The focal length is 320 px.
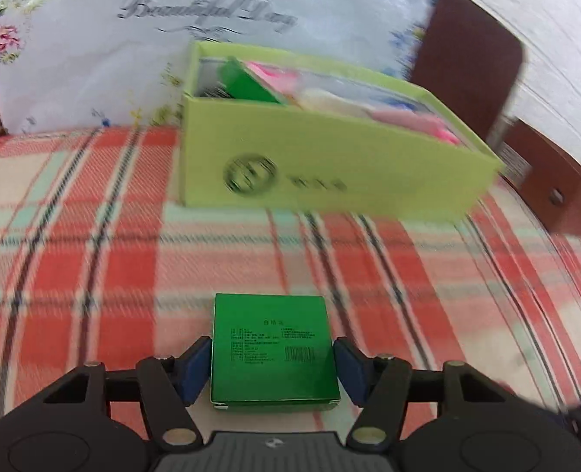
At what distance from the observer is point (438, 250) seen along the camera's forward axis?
272 mm

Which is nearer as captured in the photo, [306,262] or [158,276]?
[158,276]

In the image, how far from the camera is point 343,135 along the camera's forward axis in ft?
0.669

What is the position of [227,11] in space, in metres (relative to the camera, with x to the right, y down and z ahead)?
(-0.057, -0.220, 0.252)

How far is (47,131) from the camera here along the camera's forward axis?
0.879 ft

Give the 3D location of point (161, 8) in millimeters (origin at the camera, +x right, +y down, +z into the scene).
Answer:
(-116, -220, 231)

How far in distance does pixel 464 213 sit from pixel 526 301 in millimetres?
117

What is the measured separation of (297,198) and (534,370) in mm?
256

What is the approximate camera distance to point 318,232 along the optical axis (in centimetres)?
24.2

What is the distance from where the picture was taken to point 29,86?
23.0cm

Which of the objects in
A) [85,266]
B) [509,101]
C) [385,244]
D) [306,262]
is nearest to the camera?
[85,266]

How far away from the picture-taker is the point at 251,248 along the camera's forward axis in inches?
8.46

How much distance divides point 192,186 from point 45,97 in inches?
9.14

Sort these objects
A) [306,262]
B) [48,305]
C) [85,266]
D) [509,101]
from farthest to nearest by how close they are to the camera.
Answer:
[509,101]
[306,262]
[85,266]
[48,305]

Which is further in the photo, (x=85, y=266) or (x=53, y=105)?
(x=53, y=105)

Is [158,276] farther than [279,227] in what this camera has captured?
No

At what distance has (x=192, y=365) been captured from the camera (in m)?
0.108

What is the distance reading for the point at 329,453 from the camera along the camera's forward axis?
0.052 m

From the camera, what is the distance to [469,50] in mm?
327

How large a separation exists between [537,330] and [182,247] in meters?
0.329

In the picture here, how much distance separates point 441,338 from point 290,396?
0.134 m

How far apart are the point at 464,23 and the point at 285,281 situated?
0.390 m

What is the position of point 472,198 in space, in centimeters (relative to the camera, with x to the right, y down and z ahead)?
(17.8, -4.0, 27.8)
